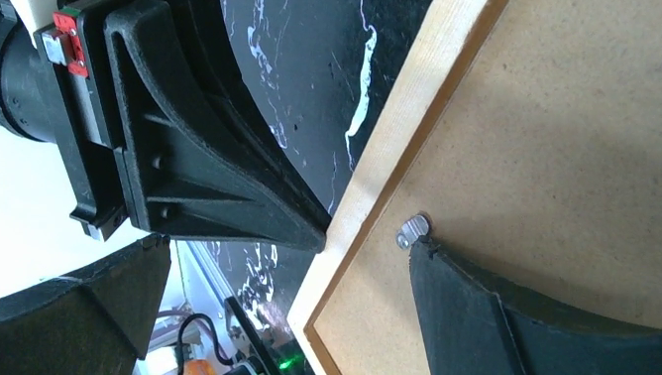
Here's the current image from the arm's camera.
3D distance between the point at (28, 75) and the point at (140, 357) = 4.5in
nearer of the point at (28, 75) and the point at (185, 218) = the point at (28, 75)
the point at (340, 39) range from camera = 7.0in
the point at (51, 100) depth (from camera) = 5.6in
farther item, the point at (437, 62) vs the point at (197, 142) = the point at (197, 142)
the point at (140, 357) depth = 4.7in
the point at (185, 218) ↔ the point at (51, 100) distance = 2.9in
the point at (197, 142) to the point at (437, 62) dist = 3.4in
